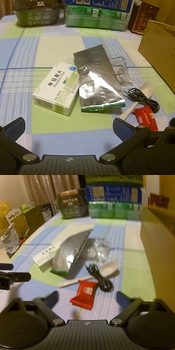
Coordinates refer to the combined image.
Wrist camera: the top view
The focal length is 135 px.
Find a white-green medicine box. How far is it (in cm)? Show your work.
Position in the image: (57, 88)
Opposite edges: (43, 80), (77, 94)
Span in pixels = √((77 - 43)² + (94 - 80)²) = 37 px
Real span ≈ 7.4 cm
Distance from the camera = focal length · real span / span in pixels = 135 · 7.4 / 37 = 27.0 cm
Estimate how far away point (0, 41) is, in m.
0.404
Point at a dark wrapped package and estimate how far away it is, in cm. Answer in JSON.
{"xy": [37, 9], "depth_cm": 43.2}
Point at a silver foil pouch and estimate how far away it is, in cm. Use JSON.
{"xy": [96, 79], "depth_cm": 26.4}
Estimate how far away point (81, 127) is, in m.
0.228
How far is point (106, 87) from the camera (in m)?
0.254
